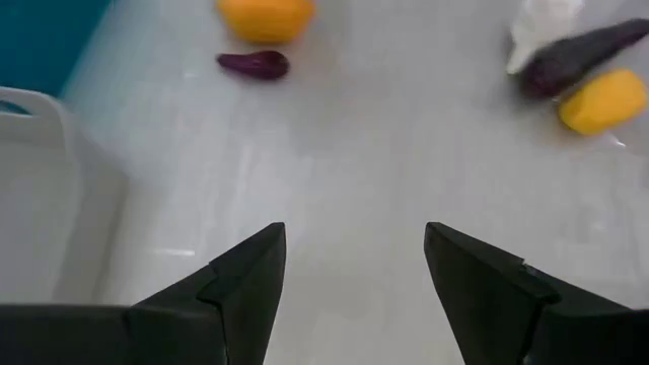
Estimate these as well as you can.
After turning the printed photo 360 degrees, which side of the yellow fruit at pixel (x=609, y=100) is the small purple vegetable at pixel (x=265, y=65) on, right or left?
left
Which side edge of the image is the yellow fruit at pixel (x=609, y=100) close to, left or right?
right
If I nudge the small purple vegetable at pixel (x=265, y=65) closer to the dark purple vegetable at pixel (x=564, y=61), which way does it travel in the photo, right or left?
right
